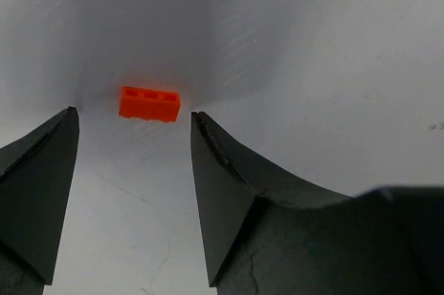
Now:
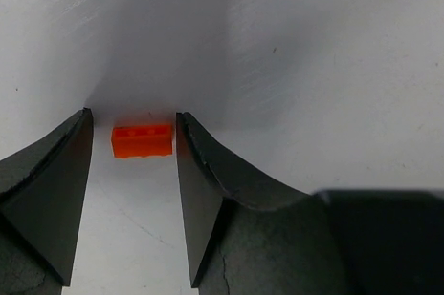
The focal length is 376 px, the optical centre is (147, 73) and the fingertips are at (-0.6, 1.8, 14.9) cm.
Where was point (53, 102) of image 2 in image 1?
[17, 73]
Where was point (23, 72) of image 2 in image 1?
out of view
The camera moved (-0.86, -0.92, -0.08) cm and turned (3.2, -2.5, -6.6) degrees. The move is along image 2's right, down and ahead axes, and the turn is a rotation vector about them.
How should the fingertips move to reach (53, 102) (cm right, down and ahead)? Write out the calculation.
In image 1: (17, 73)
Lens distortion: small
Corrected for the turn = (17, 73) rotated by (-3.2, 2.5, 6.6) degrees = (35, 80)
Parallax in y = 80 − 102 = -22 px
Pixels from centre = 80 − 73 = 7 px
Depth = (focal length × move down − pixels from centre × move ahead) ÷ parallax = (376 × (-0.92) − 7 × (-0.08)) ÷ (-22) = (-345.92 − (-0.56)) ÷ (-22) = -345.36 ÷ (-22) = 15.7 cm
Right of the camera = (x − centre x) × depth ÷ focal length = (53 − 147) × 15.7 ÷ 376 = -3.9 cm
Down from the camera = (y − centre y) × depth ÷ focal length = (102 − 73) × 15.7 ÷ 376 = 1.2 cm
Offset = (right, down, depth) − fingertips = (-3.9, 1.2, 15.7) − (-0.6, 1.8, 14.9) = (-3.3, -0.6, 0.8) cm
Between the fingers? maybe
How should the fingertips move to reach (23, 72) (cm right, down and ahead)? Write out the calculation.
In image 1: out of view, so can't triangulate
Depth by eye ≈ 14.4 cm
Right of the camera = (x − centre x) × depth ÷ focal length = (23 − 147) × 14.4 ÷ 376 = -4.7 cm
Down from the camera = (y − centre y) × depth ÷ focal length = (72 − 73) × 14.4 ÷ 376 = 0.0 cm
Offset = (right, down, depth) − fingertips = (-4.7, 0.0, 14.4) − (-0.6, 1.8, 14.9) = (-4.1, -1.8, -0.5) cm
Between the fingers? maybe
